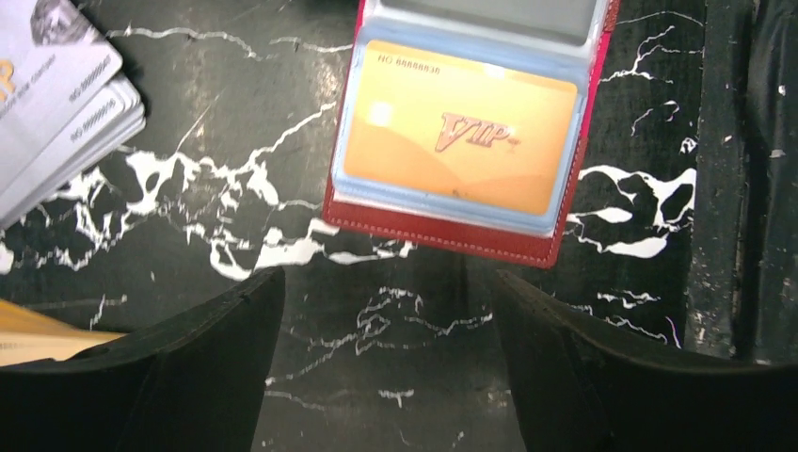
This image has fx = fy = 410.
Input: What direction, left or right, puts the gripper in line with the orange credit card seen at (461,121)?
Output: Confirmed: right.
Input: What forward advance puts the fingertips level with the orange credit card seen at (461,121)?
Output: Around 5.7 cm forward.
